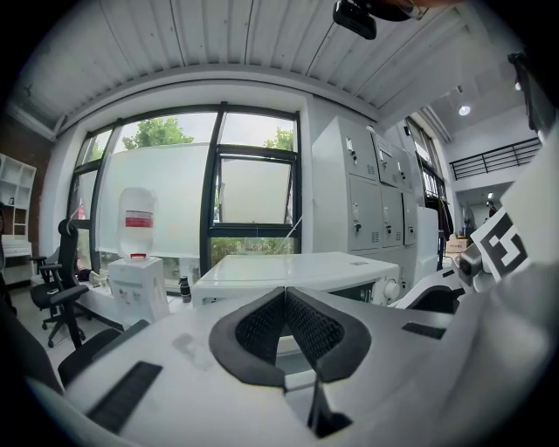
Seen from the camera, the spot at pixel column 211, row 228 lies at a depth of 111.9 cm.
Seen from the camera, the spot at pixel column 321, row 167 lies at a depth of 94.4 cm.
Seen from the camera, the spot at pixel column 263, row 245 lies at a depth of 135.3 cm.
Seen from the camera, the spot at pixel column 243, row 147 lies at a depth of 124.3 cm.
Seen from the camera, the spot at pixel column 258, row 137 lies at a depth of 134.2 cm.
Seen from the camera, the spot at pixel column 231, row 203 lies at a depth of 134.6 cm.
